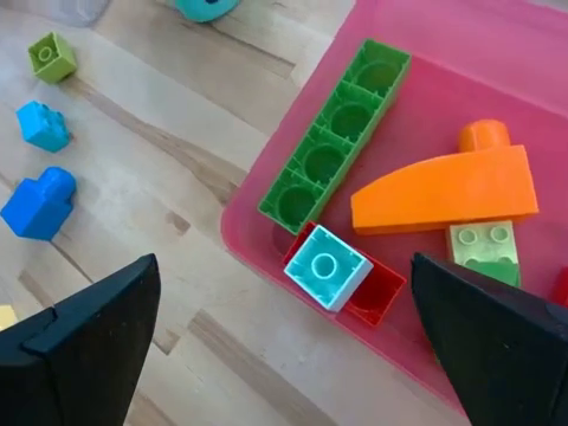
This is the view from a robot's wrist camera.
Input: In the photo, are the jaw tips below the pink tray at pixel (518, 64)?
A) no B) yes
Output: B) yes
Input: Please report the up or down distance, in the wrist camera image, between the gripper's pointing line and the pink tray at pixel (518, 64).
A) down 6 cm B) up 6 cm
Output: B) up 6 cm
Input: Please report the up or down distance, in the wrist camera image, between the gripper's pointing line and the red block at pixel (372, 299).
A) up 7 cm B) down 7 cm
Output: B) down 7 cm
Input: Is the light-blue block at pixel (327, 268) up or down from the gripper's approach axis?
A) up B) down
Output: B) down
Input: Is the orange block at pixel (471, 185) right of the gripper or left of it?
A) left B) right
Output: B) right
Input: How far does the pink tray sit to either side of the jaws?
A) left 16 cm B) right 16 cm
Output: B) right 16 cm
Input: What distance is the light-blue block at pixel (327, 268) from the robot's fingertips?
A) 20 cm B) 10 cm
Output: B) 10 cm
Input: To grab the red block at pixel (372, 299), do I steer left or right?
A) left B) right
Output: B) right
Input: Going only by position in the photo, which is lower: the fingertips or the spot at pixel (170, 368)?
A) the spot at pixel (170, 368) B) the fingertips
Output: A) the spot at pixel (170, 368)
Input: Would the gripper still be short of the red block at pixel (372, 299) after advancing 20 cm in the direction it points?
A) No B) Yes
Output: A) No
